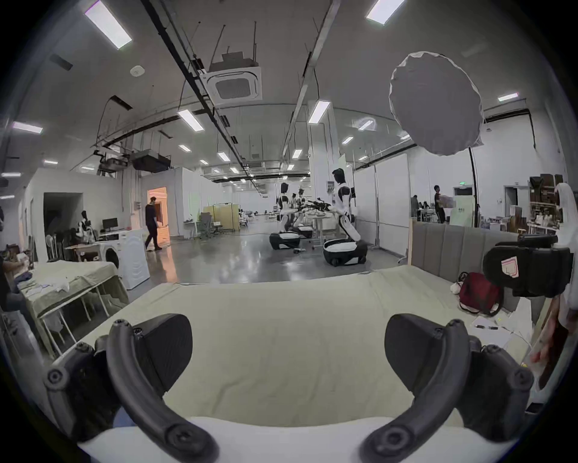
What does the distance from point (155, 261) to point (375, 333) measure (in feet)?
14.79

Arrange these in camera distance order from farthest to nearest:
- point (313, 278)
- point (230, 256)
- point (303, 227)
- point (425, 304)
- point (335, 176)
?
point (303, 227) → point (230, 256) → point (335, 176) → point (313, 278) → point (425, 304)

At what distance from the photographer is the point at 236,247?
4585 millimetres

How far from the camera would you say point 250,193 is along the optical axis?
7.60m

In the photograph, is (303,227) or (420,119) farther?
(303,227)

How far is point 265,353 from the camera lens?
48.3cm

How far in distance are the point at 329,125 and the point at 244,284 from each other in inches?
255.64

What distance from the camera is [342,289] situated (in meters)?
0.94

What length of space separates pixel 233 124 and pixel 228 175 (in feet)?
7.93

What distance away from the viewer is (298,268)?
8.758 ft

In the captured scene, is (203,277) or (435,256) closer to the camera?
(435,256)

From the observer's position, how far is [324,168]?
5782 millimetres

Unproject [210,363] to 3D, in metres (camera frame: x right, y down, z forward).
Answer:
(-0.257, 0.430, 0.414)

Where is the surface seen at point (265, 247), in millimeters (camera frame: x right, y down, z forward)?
(-597, 397, 4343)

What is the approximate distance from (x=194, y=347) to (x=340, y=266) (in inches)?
94.57

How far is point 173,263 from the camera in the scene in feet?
10.35

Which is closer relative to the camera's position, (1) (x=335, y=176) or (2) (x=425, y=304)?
(2) (x=425, y=304)

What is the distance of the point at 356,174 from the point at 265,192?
4707 mm

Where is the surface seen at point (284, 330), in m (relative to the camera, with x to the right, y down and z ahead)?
(-0.020, 0.393, 0.614)

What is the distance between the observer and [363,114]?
5791 mm

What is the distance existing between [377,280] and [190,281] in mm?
2499

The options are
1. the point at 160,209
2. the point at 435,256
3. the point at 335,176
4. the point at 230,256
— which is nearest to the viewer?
the point at 435,256

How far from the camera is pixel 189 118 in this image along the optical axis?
310.0 cm
